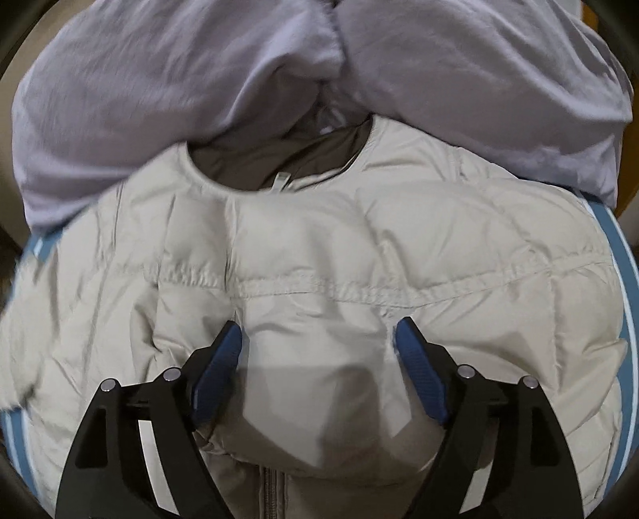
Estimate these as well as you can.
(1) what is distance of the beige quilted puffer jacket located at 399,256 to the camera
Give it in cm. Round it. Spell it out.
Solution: Thirteen centimetres
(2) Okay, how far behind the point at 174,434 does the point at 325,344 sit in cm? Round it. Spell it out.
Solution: Six centimetres
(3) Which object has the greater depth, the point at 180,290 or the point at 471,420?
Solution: The point at 180,290
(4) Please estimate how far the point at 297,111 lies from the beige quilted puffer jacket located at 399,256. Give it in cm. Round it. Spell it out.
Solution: Nineteen centimetres
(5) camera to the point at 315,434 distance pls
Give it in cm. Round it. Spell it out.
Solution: Nine centimetres
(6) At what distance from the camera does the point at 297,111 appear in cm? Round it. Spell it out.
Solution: Twenty-two centimetres
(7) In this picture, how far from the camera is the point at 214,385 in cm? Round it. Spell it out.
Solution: Eight centimetres
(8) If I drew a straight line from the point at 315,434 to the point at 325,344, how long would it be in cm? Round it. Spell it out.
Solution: Four centimetres
